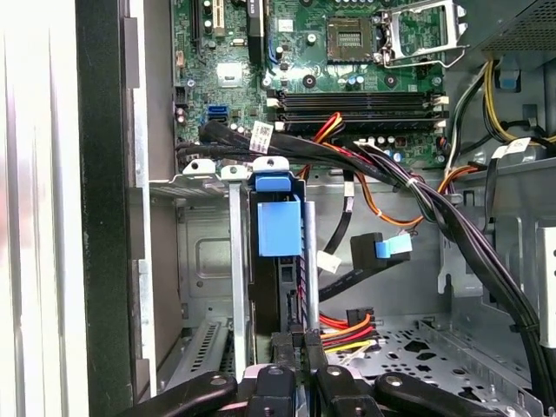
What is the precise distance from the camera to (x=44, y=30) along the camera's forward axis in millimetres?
312

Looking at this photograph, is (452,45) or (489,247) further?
(452,45)

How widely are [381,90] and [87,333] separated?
0.951ft

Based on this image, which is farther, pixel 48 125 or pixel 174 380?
pixel 48 125

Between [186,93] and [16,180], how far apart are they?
6.93 inches

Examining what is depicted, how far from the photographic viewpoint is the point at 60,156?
0.311m

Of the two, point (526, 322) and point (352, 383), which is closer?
point (352, 383)

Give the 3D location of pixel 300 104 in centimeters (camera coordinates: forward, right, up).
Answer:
(29.8, 2.1, 9.3)

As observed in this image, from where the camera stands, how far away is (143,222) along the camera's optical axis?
153 millimetres

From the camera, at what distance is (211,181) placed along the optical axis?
18.4 cm

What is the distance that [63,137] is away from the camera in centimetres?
31.1

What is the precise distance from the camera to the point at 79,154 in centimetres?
14.5

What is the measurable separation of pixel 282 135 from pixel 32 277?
10.42 inches

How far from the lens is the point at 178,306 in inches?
11.72

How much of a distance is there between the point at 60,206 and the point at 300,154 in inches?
8.98

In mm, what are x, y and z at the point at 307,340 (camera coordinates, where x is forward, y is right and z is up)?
(142, 13, -53)

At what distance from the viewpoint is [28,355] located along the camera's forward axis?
312 mm
